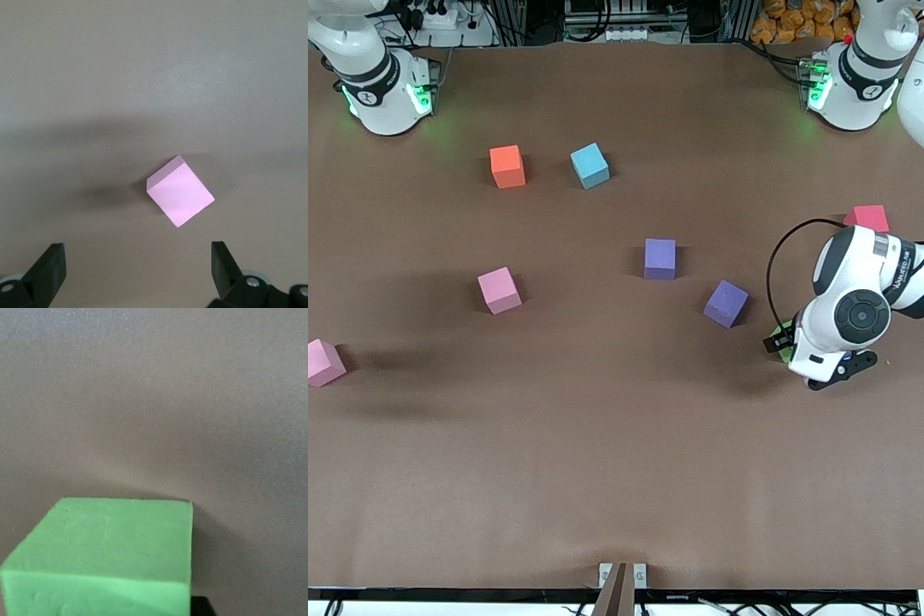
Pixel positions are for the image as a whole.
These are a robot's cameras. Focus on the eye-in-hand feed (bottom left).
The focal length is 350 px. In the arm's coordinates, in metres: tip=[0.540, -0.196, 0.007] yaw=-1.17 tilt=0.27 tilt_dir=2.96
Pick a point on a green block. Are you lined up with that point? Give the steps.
Green block: pixel (102, 595)
Spot straight below the gripper: (98, 597)
Offset right in the picture ≈ 0.014 m
Offset up in the picture ≈ 0.046 m
Picture right, in the arm's axes = (cos(yaw), sin(yaw)) = (cos(-1.17), sin(-1.17)) = (0.390, -0.921)
Picture up, in the arm's axes = (-sin(yaw), cos(yaw)) = (0.921, 0.390)
Move = offset right × picture right + offset up × picture up = 0.014 × (0.390, -0.921) + 0.046 × (0.921, 0.390) = (0.048, 0.005) m
New position = tip + move = (0.540, -0.196) + (0.048, 0.005) = (0.588, -0.191) m
Distance to move = √(0.048² + 0.005²) = 0.048 m
Lined up (within 0.02 m)? 0.048 ≥ 0.02, so no
